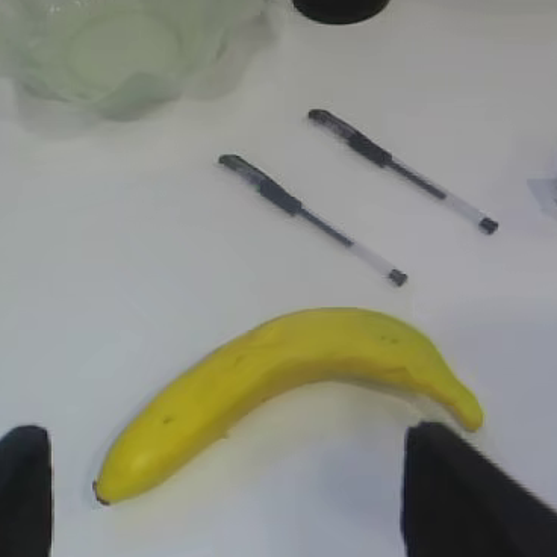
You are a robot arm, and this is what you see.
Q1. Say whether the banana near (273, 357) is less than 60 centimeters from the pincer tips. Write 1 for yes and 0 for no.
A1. 1

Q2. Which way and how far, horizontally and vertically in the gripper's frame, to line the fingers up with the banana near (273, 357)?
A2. right by 2.8 centimeters and down by 10.1 centimeters

